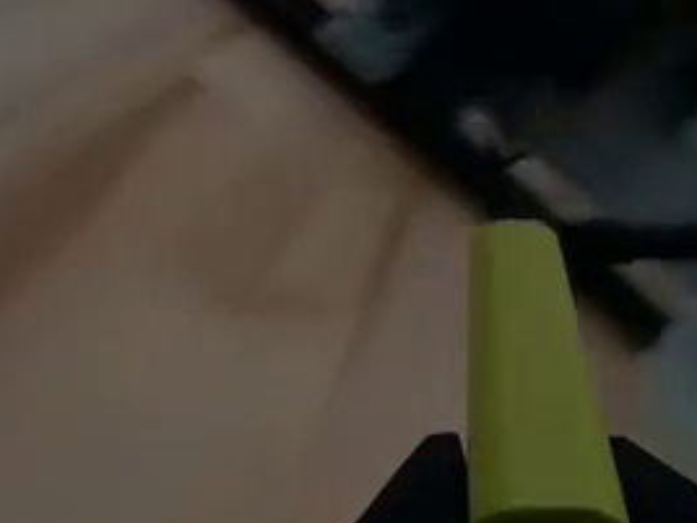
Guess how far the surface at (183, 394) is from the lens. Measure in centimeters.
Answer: around 29.8 cm
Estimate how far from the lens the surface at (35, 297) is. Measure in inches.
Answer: around 11.4 in
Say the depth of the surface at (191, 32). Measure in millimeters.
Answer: around 496 mm
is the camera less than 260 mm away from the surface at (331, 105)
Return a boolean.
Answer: false
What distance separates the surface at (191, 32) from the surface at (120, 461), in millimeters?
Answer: around 299 mm
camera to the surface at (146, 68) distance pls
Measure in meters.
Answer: around 0.435 m
